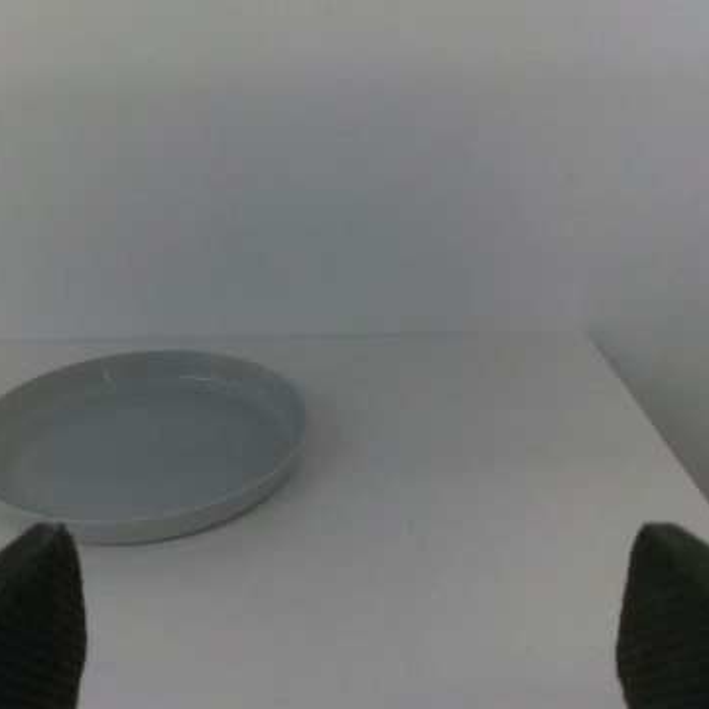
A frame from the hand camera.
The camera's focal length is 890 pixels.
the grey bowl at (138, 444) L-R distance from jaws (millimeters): left by 102
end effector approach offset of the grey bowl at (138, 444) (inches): 14
